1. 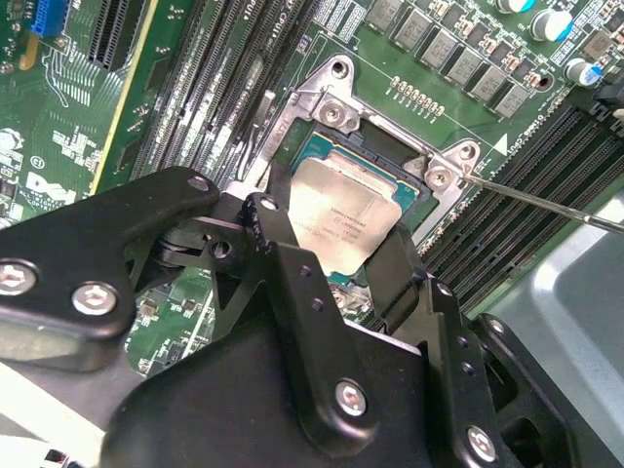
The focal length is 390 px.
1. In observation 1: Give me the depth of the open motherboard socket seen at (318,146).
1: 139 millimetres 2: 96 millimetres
1
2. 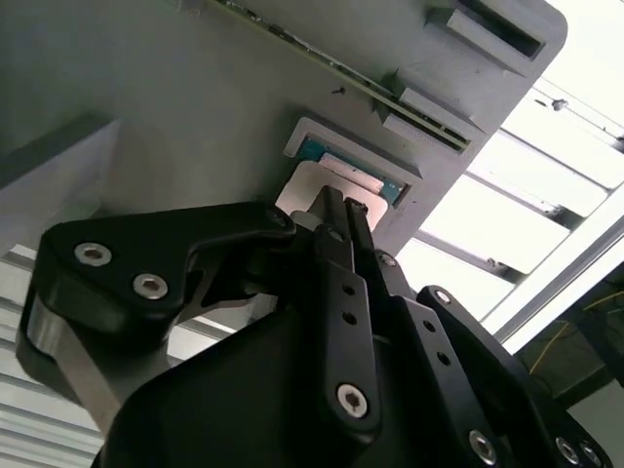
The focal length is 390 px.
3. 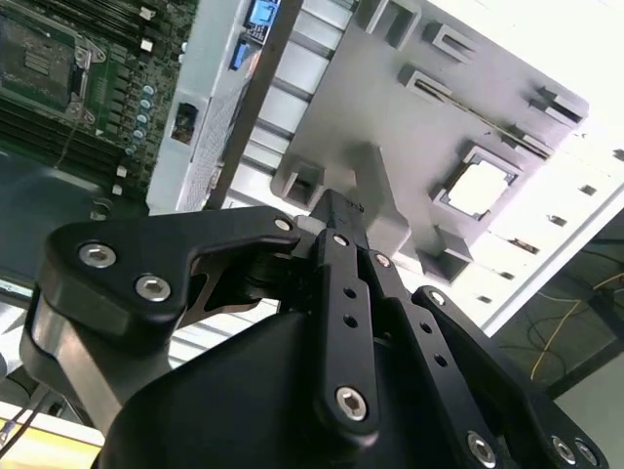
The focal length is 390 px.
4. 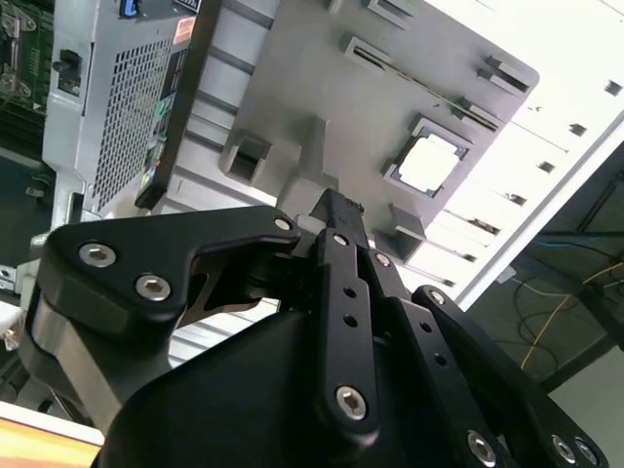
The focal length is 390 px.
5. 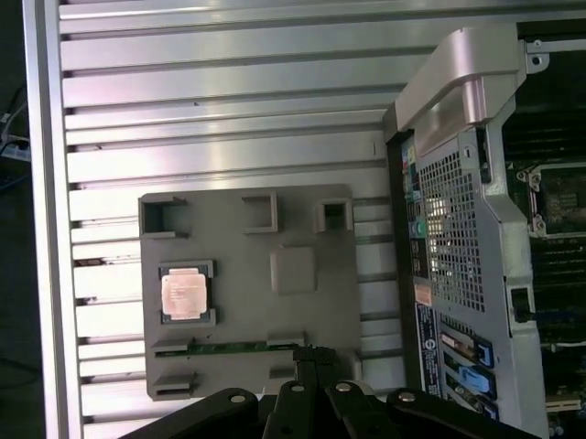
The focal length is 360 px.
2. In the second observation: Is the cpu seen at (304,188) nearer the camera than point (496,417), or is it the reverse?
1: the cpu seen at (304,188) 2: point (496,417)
2
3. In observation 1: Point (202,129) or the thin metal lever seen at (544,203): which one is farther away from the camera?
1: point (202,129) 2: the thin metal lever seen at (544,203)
1
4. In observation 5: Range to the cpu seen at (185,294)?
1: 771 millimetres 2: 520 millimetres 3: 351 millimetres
3
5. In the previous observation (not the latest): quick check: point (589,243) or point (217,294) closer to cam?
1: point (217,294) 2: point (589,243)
1
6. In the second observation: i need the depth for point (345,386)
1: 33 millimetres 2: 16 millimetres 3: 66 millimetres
3
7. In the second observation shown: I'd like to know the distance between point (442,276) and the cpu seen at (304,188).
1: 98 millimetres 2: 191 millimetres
1
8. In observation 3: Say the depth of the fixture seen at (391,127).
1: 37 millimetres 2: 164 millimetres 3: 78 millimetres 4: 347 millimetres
4
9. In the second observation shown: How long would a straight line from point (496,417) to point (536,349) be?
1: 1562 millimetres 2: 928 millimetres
1
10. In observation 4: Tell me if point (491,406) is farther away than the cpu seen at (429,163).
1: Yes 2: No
2
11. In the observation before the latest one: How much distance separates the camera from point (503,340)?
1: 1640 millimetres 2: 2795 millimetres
1
